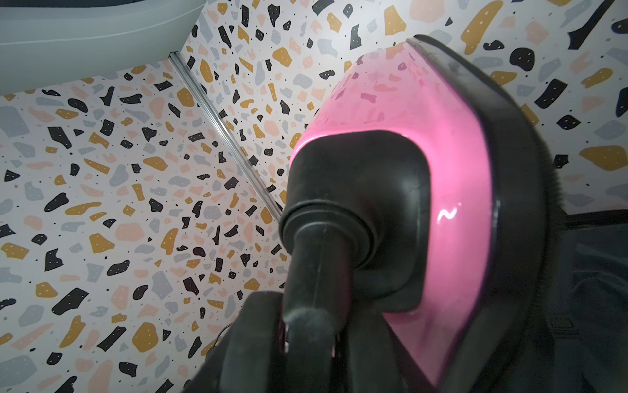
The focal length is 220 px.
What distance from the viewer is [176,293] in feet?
2.17

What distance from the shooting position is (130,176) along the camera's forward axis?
644mm

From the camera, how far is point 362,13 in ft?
1.55

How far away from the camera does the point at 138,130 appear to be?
677mm

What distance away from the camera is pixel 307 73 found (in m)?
0.59

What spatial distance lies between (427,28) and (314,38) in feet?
0.83

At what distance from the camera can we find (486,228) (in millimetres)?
83

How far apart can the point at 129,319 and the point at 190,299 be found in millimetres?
146

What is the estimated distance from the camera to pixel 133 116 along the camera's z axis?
0.68m

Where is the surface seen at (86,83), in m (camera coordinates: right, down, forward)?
(-0.629, -0.295, 0.619)

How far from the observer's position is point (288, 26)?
55.7 centimetres

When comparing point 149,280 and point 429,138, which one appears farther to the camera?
point 149,280

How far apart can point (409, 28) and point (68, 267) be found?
915mm

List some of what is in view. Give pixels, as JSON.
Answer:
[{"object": "caster", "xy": [354, 211]}]

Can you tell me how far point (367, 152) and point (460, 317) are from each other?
0.255ft

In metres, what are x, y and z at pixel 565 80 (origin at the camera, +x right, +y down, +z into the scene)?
(0.431, -0.181, 0.370)

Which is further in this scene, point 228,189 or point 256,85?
point 228,189
